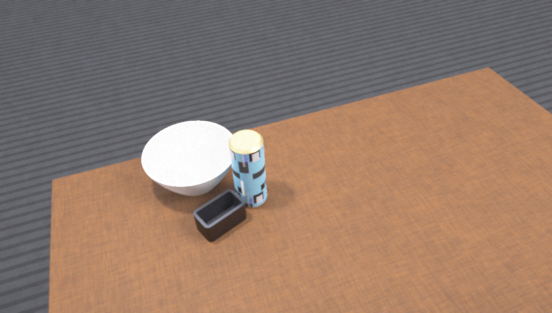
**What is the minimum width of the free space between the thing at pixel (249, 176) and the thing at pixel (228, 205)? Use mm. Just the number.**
5

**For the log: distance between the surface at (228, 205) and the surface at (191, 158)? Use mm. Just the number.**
137

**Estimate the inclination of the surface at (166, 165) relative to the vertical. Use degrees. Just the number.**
33

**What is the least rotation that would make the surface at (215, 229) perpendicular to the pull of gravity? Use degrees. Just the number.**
90

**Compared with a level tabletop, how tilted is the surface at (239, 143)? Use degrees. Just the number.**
0

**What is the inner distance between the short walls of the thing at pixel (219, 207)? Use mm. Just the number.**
67

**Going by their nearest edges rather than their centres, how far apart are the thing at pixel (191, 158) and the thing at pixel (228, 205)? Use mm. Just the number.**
21

